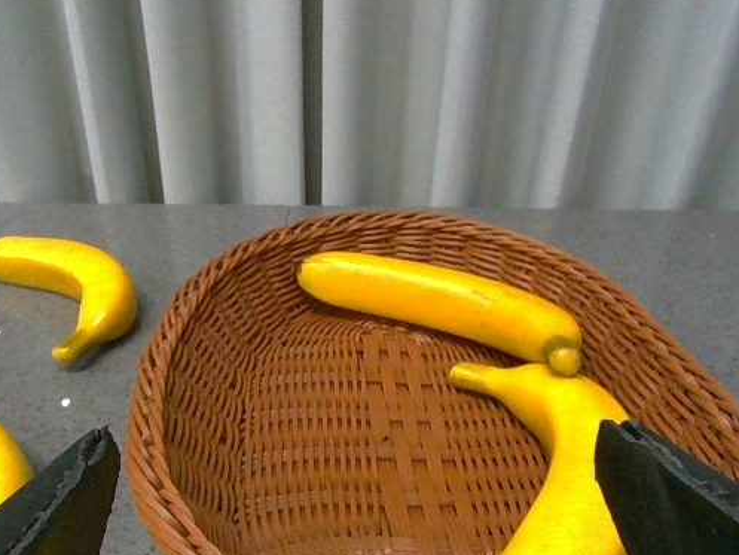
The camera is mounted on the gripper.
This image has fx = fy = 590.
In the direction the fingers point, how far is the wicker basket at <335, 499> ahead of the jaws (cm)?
I'd say 12.1 cm.
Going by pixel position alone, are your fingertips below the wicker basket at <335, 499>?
No.
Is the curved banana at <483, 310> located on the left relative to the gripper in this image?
no
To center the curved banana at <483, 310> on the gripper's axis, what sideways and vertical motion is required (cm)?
It's 10.7 cm right and 11.1 cm down.
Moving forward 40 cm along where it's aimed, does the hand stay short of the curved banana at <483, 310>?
no
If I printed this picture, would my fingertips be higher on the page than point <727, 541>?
Yes.
